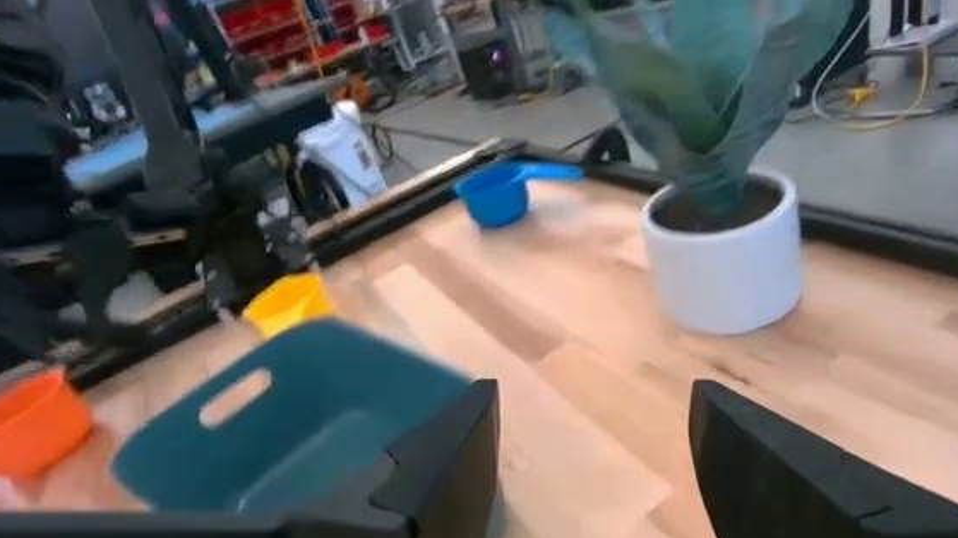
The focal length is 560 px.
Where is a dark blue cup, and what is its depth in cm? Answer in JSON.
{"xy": [490, 189], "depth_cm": 60.2}
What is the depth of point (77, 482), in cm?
44.7
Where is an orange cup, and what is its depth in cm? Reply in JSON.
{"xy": [41, 417], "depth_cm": 45.7}
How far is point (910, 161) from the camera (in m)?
2.37
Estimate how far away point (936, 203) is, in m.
2.10
